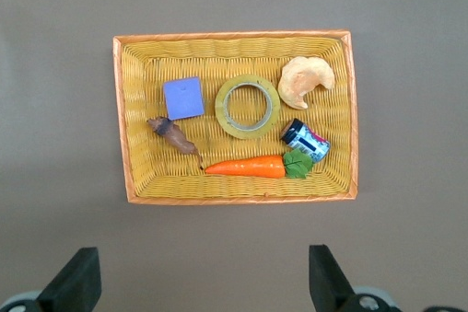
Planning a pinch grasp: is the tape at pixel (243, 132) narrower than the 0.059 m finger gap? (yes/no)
no
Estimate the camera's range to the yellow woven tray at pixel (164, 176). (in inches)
25.9 in
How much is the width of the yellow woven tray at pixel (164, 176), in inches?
15.6 in
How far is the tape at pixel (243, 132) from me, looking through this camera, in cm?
64.0 cm
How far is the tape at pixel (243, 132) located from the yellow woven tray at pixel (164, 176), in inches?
6.6 in
